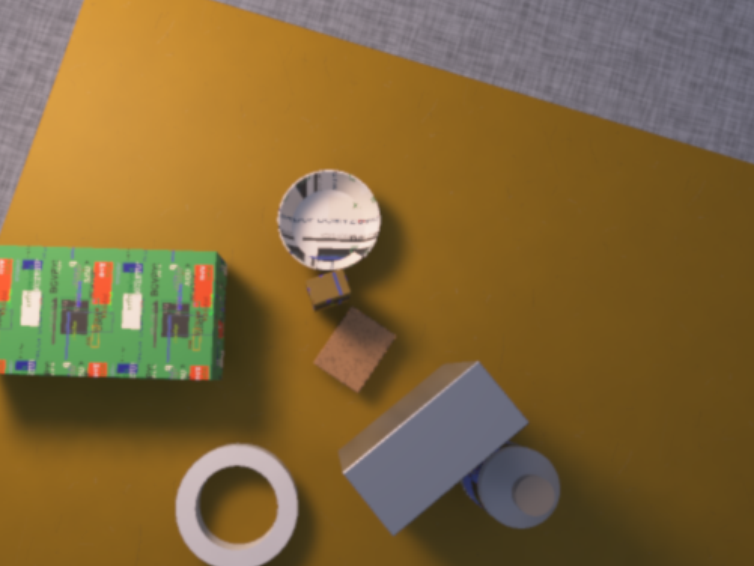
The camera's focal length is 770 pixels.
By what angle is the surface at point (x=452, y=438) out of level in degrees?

about 0°

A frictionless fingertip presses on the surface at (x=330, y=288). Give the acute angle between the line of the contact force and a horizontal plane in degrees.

about 89°

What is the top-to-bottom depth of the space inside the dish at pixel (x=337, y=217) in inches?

about 1.1 inches

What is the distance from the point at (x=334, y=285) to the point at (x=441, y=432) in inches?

about 6.6 inches

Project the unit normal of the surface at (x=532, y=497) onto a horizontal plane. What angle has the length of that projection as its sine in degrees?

about 0°

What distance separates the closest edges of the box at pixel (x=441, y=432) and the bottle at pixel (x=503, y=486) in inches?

about 0.7 inches

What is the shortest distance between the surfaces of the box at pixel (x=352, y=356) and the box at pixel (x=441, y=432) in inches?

about 1.2 inches

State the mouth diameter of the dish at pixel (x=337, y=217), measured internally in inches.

about 3.7 inches

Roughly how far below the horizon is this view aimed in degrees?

about 82°

